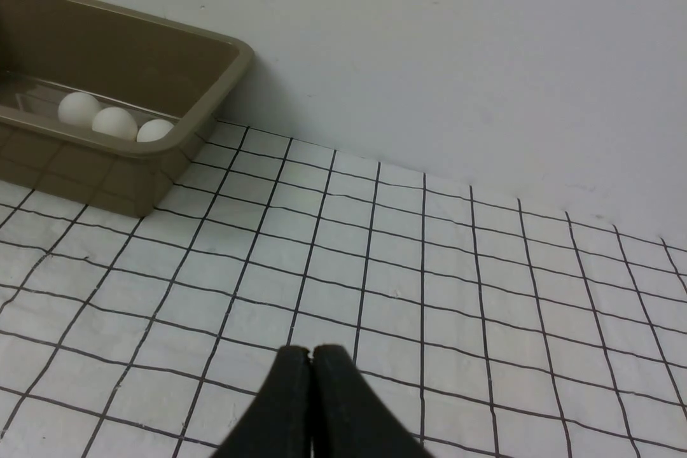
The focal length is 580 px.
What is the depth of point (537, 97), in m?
0.524
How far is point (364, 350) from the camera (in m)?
0.413
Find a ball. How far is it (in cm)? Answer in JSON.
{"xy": [80, 107], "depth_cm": 52.4}
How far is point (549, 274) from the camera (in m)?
0.510
